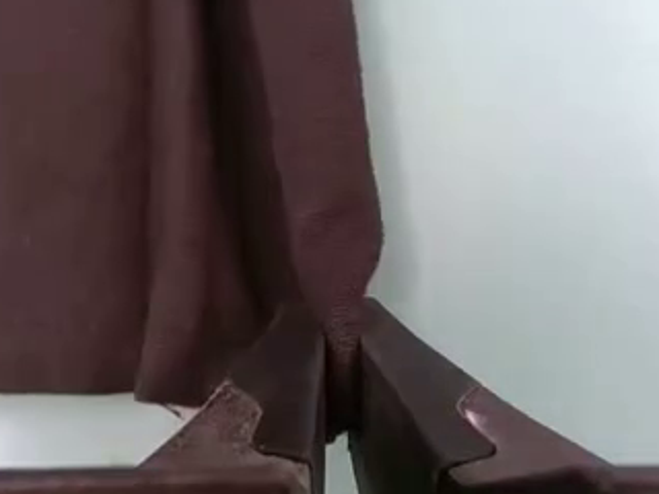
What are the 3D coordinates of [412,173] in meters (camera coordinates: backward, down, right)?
(-0.130, -0.014, 0.016)

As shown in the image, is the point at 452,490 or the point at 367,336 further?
the point at 367,336

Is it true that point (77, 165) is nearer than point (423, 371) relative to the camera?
No

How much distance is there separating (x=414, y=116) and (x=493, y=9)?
2.7 centimetres

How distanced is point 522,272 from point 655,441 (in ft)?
0.119

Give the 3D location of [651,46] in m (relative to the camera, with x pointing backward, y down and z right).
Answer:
(-0.132, -0.039, 0.062)

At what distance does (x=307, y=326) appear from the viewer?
0.312 ft

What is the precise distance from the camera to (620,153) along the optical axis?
0.129 metres

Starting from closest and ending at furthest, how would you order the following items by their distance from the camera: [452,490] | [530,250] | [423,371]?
[452,490] → [423,371] → [530,250]

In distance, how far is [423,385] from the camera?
0.250 ft

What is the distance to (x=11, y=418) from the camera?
13.4 cm

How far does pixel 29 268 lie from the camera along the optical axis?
0.138 metres

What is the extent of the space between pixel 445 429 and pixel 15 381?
0.334 ft

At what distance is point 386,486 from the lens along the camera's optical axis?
0.079 m

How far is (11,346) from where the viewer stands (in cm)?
13.5

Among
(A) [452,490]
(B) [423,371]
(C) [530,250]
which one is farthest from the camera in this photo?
(C) [530,250]

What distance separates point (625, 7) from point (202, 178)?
0.090 m

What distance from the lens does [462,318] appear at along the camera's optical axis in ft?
0.411

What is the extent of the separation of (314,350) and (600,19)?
9.2 centimetres

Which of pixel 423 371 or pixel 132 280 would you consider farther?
pixel 132 280

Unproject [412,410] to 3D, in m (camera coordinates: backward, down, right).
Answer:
(-0.070, 0.017, 0.008)

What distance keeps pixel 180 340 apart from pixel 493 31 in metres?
0.087

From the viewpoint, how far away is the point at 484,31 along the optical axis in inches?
5.23
